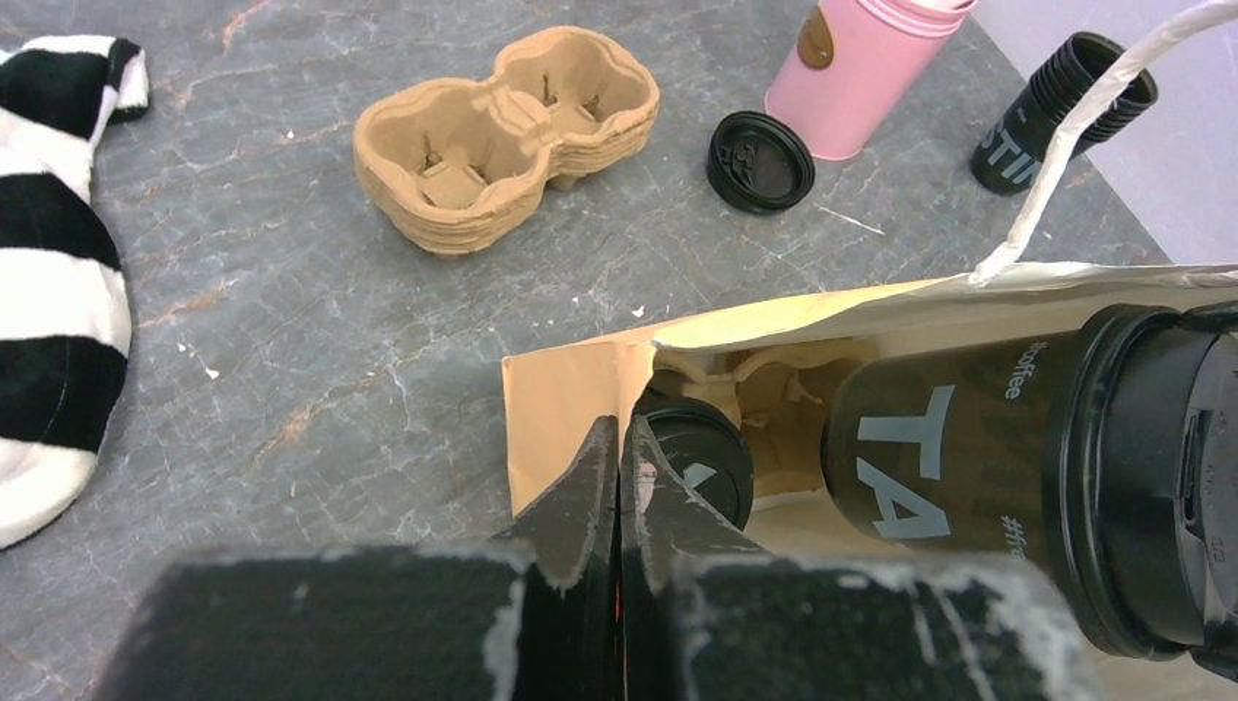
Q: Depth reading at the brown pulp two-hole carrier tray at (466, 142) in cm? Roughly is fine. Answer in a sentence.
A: The brown pulp two-hole carrier tray at (466, 142) has a depth from the camera of 43 cm.
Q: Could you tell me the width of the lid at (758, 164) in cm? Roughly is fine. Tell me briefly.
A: The lid at (758, 164) has a width of 9 cm.
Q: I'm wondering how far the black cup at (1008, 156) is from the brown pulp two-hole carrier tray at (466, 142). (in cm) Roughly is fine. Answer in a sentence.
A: The segment joining the brown pulp two-hole carrier tray at (466, 142) and the black cup at (1008, 156) has a length of 50 cm.
